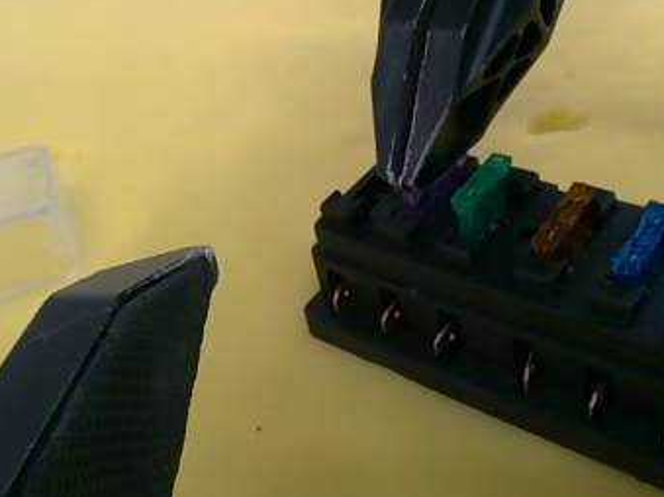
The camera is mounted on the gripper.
<question>In image terms, which way, left or right, should the gripper shift to go from the blue fuse seen at (649,243) over to the green fuse seen at (482,188)?</question>
<answer>left</answer>
<question>In a horizontally flipped, selfie-style version of this photo, is the blue fuse seen at (649,243) on the right or left?</question>
<answer>left</answer>
<question>Starting your eye at the purple fuse seen at (433,198) in the image and moving it to the orange fuse seen at (565,222), does your gaze move left or right?</question>
<answer>right</answer>
